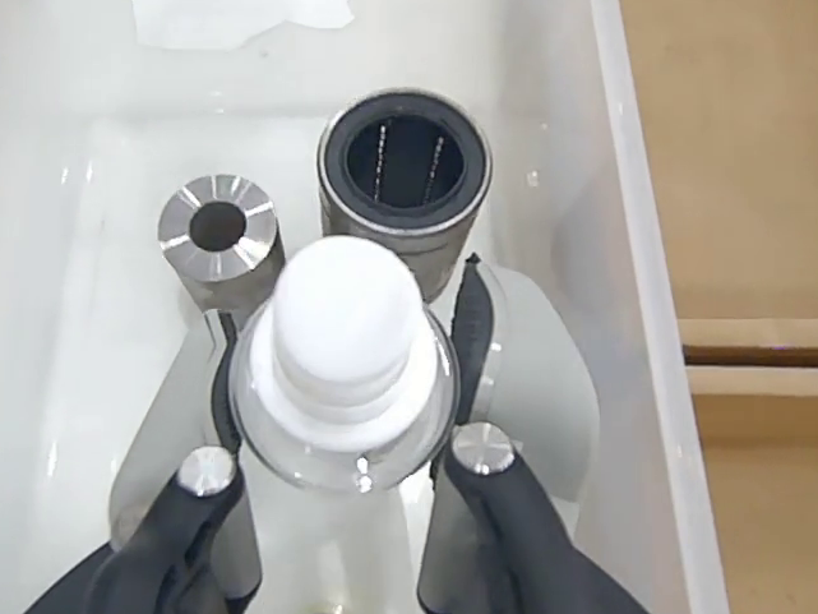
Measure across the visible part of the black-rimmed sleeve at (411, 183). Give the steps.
Actual size ≈ 5.2 cm
Edge pixels: (328, 129), (472, 223)
Size in the image = √((472 - 328)² + (223 - 129)²) = 172 px
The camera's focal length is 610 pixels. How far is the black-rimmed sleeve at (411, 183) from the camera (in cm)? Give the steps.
Depth = focal length × actual size / size in the image = 610 × 5.2 / 172 = 18.4 cm
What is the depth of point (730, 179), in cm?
25.8
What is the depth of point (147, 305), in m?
0.239
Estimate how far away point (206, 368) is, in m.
0.109
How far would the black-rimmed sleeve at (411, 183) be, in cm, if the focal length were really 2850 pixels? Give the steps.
Depth = focal length × actual size / size in the image = 2850 × 5.2 / 172 = 86.2 cm
